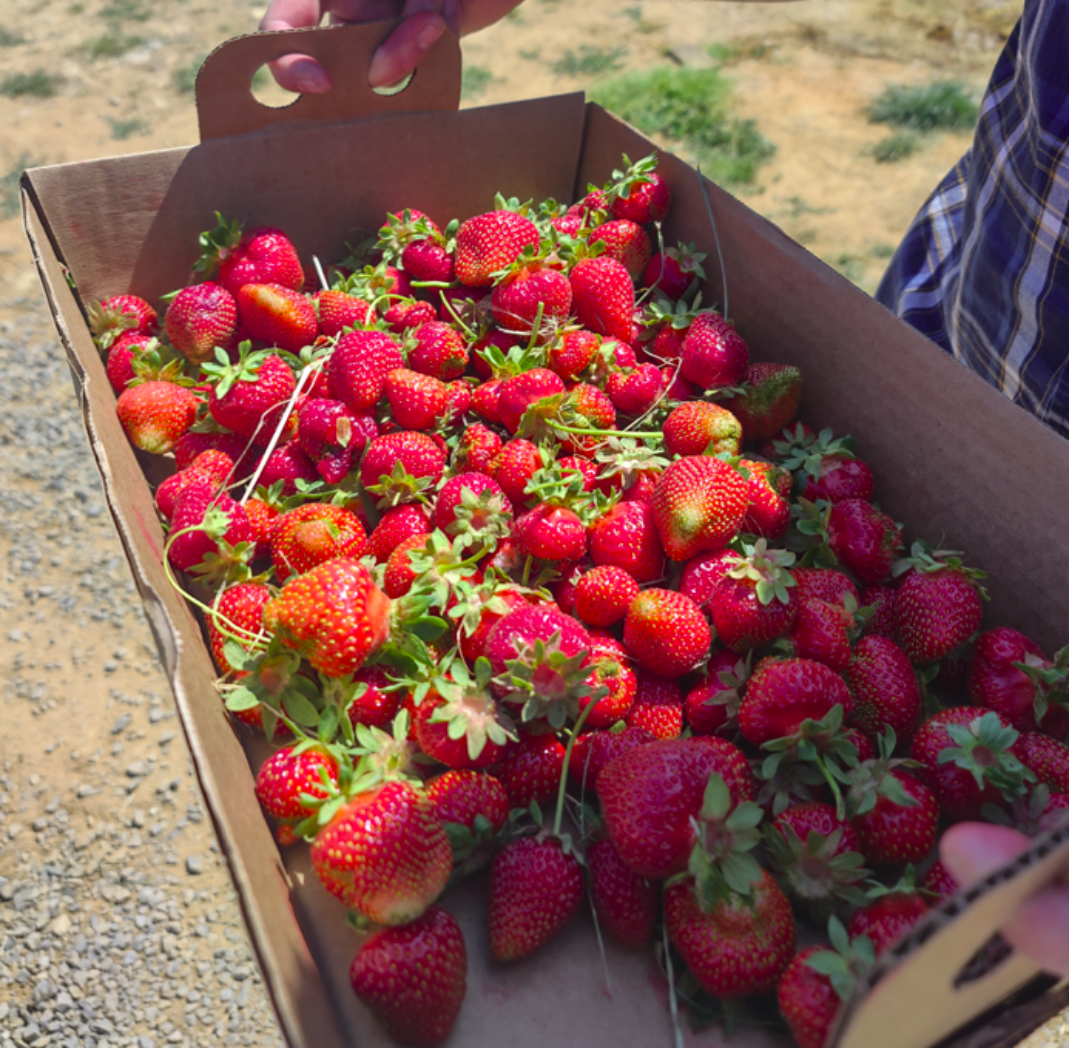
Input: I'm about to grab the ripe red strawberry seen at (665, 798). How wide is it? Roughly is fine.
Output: ~0.05 metres.
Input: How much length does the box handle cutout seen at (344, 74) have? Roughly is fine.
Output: ~0.12 metres.
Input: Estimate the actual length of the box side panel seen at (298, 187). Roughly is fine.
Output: ~0.25 metres.
